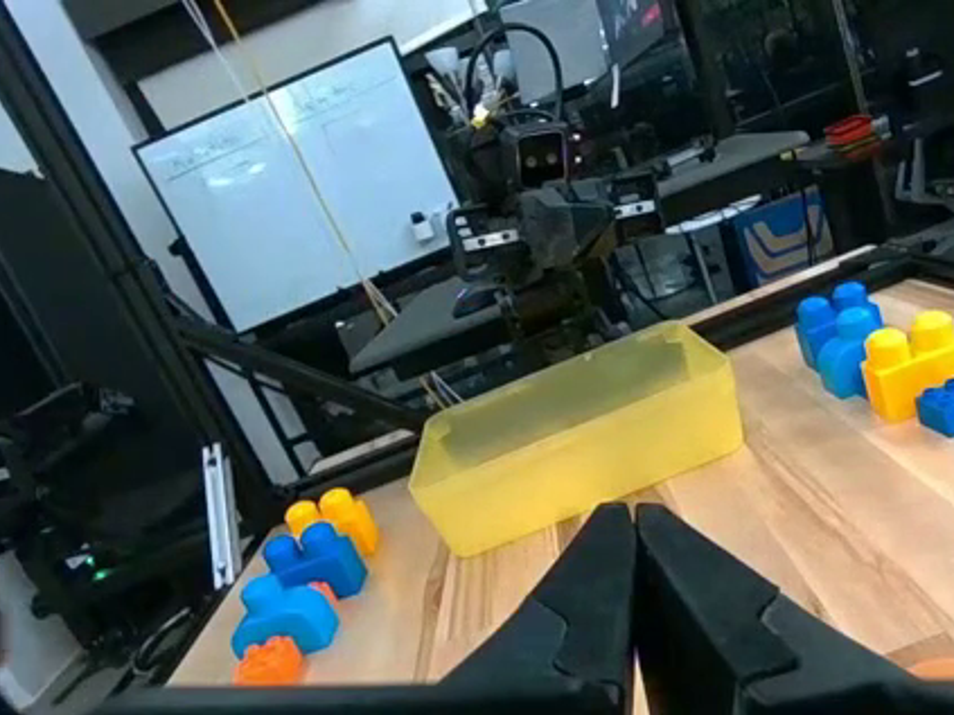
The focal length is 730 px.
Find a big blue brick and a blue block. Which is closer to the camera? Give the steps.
Big blue brick: pixel (842, 352), depth ≈ 54.5 cm
Blue block: pixel (952, 407), depth ≈ 45.2 cm
Comparison: 45.2 < 54.5
Closer to the camera: blue block
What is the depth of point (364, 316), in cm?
301.7
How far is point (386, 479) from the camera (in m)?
0.800
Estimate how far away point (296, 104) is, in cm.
263.8
